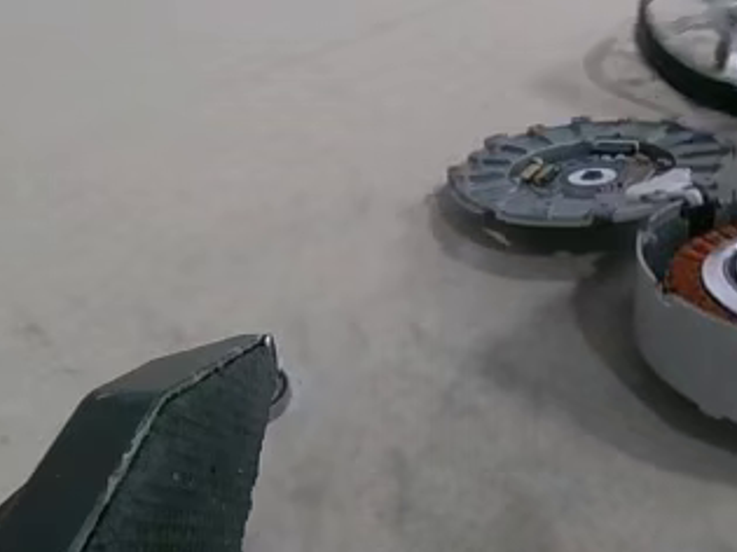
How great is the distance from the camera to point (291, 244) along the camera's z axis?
27.6 cm

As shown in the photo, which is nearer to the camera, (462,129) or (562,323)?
(562,323)

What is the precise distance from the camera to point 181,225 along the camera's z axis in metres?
0.288

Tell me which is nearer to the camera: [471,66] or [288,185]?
[288,185]

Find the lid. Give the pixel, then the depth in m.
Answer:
(583, 181), 0.271 m

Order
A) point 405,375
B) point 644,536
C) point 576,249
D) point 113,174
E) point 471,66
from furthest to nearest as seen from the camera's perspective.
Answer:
point 471,66
point 113,174
point 576,249
point 405,375
point 644,536

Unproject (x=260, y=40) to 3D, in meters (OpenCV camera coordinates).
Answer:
(-0.044, -0.100, 0.402)

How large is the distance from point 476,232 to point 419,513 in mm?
105

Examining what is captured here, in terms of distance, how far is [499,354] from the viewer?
0.230 m

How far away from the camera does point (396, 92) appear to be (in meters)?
0.358

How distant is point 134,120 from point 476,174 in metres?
0.137

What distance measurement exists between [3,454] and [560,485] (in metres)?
0.123

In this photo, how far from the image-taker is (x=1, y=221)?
295mm

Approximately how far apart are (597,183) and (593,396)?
7.9cm

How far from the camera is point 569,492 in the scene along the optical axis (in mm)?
193

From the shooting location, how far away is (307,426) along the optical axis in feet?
0.709

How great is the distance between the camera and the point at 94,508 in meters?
0.068

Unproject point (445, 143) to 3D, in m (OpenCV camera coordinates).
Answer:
(0.027, -0.046, 0.322)
